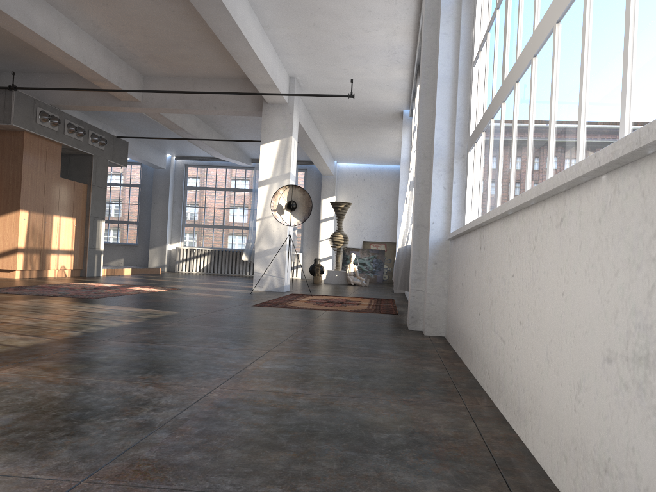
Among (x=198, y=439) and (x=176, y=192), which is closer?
(x=198, y=439)

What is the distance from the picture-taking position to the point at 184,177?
64.6ft

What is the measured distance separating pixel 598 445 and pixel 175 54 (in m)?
9.81

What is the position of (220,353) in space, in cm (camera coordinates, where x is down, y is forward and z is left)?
(58, 343, 79)

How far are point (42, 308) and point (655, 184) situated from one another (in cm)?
573

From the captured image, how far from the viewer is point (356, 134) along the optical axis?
1480 cm

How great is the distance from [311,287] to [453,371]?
31.3 ft

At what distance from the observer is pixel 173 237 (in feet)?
64.7

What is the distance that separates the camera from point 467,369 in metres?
3.33

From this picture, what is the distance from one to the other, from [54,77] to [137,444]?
1131 centimetres

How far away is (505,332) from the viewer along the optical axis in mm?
2343

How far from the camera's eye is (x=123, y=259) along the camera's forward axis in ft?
65.1

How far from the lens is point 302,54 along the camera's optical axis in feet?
30.4

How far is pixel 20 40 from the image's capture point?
9.28 metres

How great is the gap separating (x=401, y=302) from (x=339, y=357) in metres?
5.83

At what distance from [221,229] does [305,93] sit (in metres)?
9.21

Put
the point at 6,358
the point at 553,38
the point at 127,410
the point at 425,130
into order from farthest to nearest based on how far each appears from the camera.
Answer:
the point at 425,130
the point at 6,358
the point at 553,38
the point at 127,410

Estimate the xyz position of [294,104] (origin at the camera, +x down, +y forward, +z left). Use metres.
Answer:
(-2.84, 10.49, 1.07)

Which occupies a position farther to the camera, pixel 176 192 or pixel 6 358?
pixel 176 192

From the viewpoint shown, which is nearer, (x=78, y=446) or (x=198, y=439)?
(x=78, y=446)

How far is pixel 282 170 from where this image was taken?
10461 mm

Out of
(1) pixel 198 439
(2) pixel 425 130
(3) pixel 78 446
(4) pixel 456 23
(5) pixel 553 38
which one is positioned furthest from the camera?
(2) pixel 425 130

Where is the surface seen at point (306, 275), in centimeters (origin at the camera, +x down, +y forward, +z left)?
(57, 1938, 156)
